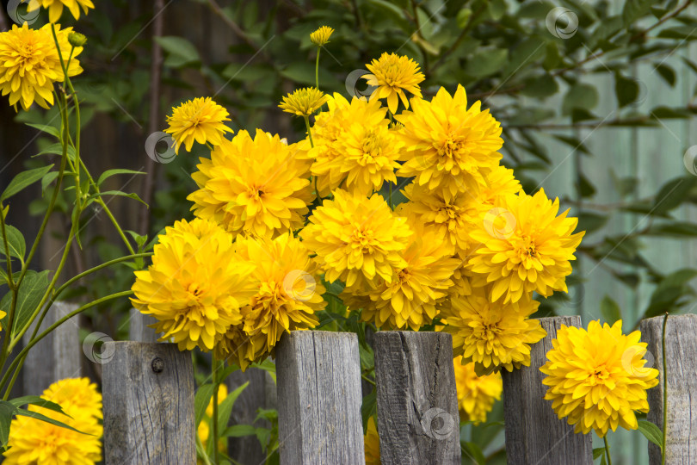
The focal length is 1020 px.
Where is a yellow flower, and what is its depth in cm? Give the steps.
Position in the image: (194, 284)
Edge pixels: (182, 350), (203, 220)
Span in the image = √((203 − 182)² + (350 − 220)²) = 132 px
True span ≈ 9.0 cm
Distance from the camera = focal length × true span ÷ span in the image = 1020 × 9.0 ÷ 132 = 69.5 cm
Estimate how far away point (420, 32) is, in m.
1.19
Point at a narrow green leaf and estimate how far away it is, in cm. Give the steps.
Position in the image: (115, 172)
Edge pixels: (97, 179), (144, 172)
Span in the image = √((144 − 97)² + (179 − 172)²) = 48 px
True span ≈ 3.7 cm
Distance from the camera = focal length × true span ÷ span in the image = 1020 × 3.7 ÷ 48 = 78.6 cm
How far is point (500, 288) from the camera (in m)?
0.78
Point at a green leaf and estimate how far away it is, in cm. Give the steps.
Position in the image: (46, 419)
Edge pixels: (17, 410), (92, 435)
Span in the image = √((92 − 17)² + (435 − 410)²) = 79 px
True span ≈ 5.6 cm
Distance from the camera = focal length × true span ÷ span in the image = 1020 × 5.6 ÷ 79 = 72.3 cm
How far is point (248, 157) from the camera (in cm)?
81.5
